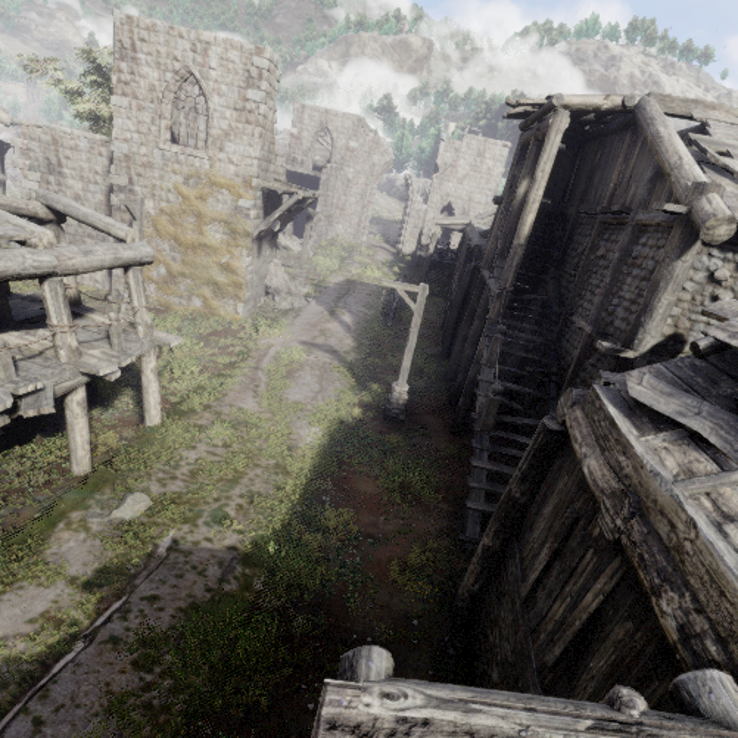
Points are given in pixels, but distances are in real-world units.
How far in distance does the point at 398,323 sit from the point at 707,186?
19.0 metres

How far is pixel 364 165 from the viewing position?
42340 millimetres

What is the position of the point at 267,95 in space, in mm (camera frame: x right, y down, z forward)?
(-4143, -11231, 19454)

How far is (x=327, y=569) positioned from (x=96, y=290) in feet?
65.1

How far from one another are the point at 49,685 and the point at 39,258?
7.31 meters

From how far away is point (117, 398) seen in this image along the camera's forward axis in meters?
15.0

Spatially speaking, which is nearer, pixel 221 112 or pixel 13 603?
pixel 13 603

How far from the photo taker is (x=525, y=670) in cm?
573

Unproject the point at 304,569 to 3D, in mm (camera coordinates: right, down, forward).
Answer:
(-1267, 3945, 9372)

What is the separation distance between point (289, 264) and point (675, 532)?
107ft

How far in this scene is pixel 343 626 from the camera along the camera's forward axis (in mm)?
8621

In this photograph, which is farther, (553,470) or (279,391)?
(279,391)

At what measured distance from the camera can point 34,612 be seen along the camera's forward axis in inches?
306

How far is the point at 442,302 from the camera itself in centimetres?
3201

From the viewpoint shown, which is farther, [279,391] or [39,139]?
[39,139]

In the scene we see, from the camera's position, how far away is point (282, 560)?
944 cm

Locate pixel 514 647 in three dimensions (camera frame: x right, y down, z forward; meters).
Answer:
(1.98, 3.77, 6.33)

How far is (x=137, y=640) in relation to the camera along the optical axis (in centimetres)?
759

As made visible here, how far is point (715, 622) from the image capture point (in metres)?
3.15

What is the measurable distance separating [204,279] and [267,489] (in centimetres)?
1339

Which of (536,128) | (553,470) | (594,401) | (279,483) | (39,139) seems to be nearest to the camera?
(594,401)

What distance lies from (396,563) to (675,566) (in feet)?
23.6

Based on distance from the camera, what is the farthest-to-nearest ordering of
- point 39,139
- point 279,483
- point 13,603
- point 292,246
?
1. point 292,246
2. point 39,139
3. point 279,483
4. point 13,603
